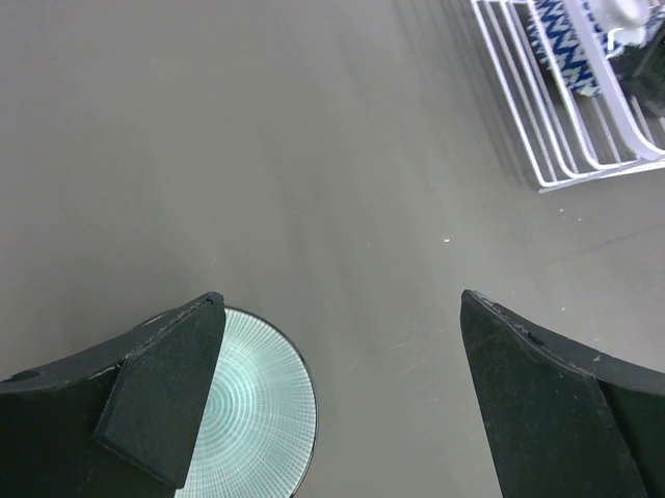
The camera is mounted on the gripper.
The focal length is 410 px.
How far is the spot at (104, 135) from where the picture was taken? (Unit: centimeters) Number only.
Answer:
27.1
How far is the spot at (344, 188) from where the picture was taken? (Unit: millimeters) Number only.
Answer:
313
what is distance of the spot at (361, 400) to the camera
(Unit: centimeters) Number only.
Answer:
27.4
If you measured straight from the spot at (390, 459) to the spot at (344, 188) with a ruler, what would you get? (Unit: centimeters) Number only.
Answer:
19.5
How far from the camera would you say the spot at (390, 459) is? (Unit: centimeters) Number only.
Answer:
27.0
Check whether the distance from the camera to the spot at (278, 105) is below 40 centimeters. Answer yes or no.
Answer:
Yes
